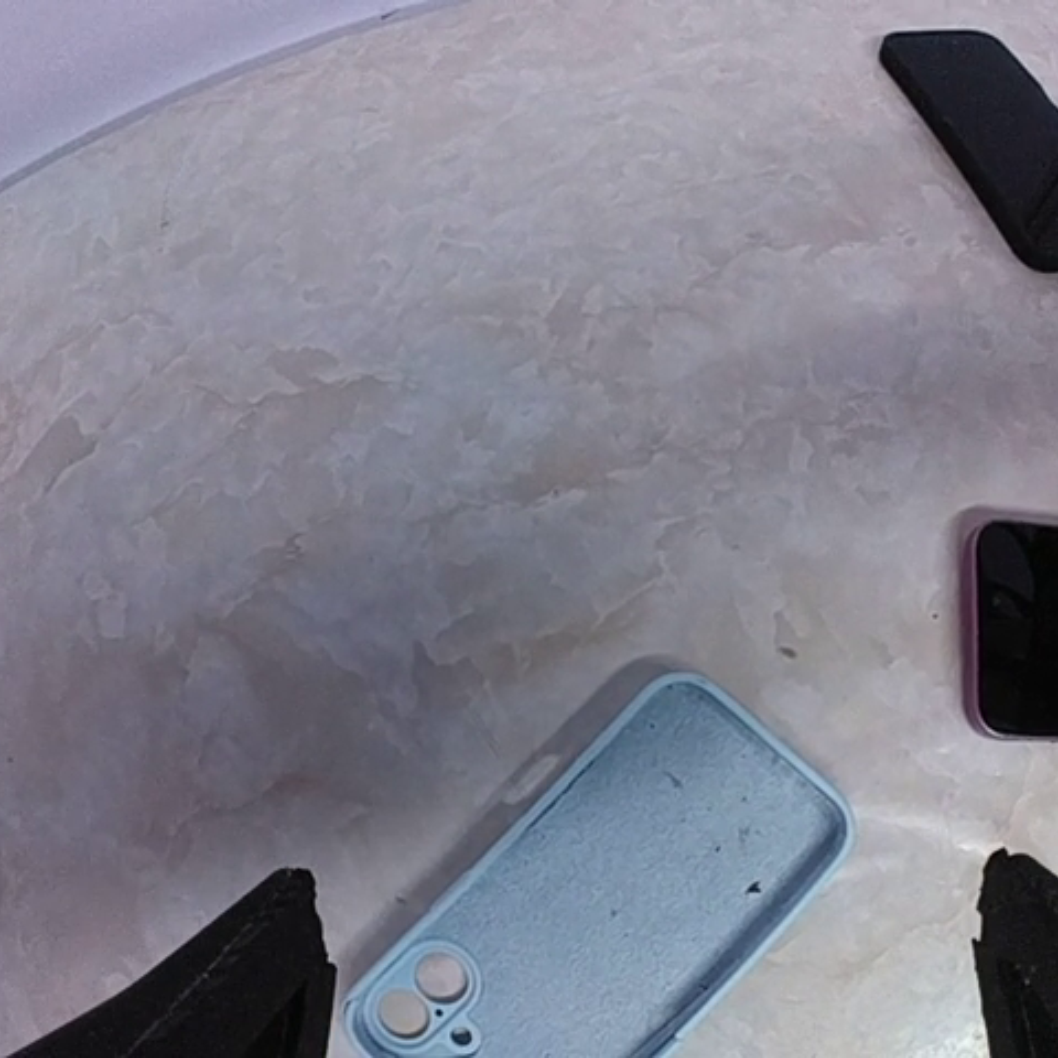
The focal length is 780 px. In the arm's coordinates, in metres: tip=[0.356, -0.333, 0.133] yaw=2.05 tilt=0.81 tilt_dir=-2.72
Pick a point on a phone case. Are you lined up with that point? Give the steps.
Phone case: pixel (642, 887)
Where the gripper would land if lowered vertically: (627, 857)
Offset right in the image ≈ 0.003 m
Offset up in the image ≈ -0.009 m
Image right, in the arm's axes = (cos(yaw), sin(yaw)) = (cos(2.05), sin(2.05)) = (-0.461, 0.887)
Image up, in the arm's axes = (-sin(yaw), cos(yaw)) = (-0.887, -0.461)
Move = offset right × image right + offset up × image up = 0.003 × (-0.461, 0.887) + (-0.009) × (-0.887, -0.461) = (0.007, 0.007) m
New position = tip + move = (0.356, -0.333) + (0.007, 0.007) = (0.363, -0.326) m
Length of the move = √(0.007² + 0.007²) = 0.010 m
Lined up (within 0.02 m)? 0.010 < 0.02, so yes
